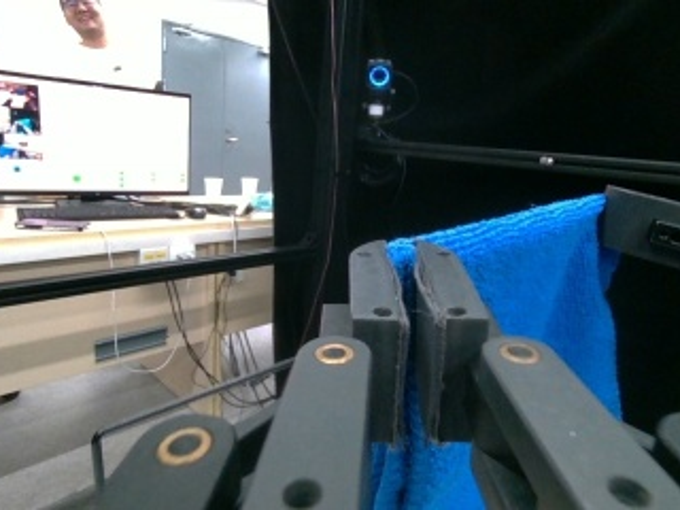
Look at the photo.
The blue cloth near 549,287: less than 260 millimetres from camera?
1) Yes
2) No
1)
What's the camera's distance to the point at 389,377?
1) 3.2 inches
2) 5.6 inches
1)
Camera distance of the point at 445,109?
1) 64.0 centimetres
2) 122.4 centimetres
2)
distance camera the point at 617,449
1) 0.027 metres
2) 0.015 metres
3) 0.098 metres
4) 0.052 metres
4)
